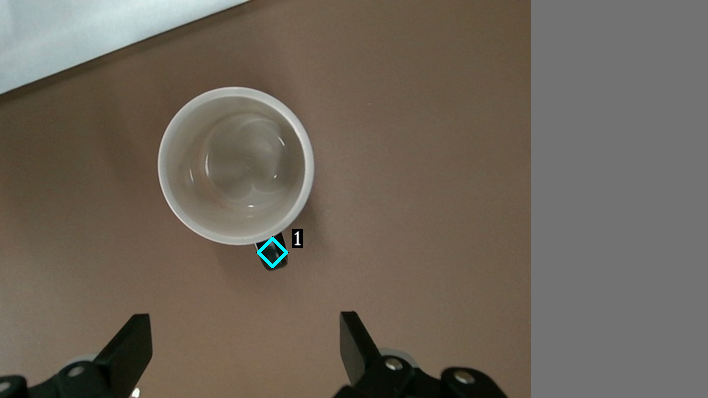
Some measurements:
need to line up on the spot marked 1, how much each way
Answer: right 15 millimetres, up 16 millimetres
